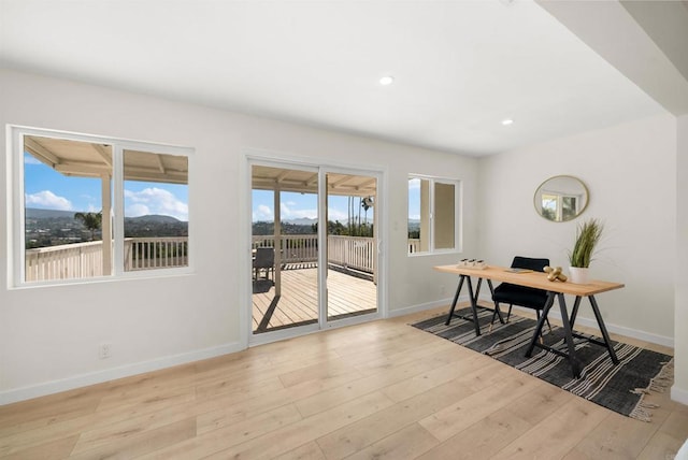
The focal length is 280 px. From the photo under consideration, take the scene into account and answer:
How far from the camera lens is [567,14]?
112 cm

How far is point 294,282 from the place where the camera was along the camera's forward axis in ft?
10.9

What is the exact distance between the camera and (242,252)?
9.45 ft

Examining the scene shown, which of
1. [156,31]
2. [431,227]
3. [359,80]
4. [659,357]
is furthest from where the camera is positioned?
[431,227]

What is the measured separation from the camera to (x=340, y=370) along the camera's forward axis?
247 cm

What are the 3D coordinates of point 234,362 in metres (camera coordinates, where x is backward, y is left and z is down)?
(-2.63, 1.02, 1.24)

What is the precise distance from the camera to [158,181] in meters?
2.61

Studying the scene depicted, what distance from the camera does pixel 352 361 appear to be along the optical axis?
263cm

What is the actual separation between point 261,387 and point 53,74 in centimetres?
283

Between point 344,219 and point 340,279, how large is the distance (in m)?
0.86

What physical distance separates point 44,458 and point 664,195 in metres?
5.42

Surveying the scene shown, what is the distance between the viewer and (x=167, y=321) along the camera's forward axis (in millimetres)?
2535

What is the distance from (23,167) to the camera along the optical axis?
2141 millimetres

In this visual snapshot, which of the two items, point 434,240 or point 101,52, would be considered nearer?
point 101,52

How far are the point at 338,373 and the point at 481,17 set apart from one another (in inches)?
105

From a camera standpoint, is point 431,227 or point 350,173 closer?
point 350,173

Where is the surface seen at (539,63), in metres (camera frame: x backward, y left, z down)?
(-1.97, -1.37, -1.16)

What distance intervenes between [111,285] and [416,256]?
3.51m

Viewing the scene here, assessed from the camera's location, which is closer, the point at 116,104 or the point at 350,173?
the point at 116,104

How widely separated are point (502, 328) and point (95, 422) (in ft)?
12.8

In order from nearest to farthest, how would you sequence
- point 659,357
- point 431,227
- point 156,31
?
point 156,31 < point 659,357 < point 431,227

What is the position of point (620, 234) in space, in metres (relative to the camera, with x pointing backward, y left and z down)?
(-3.23, -3.18, 0.06)

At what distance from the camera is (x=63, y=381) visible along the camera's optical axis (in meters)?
2.17
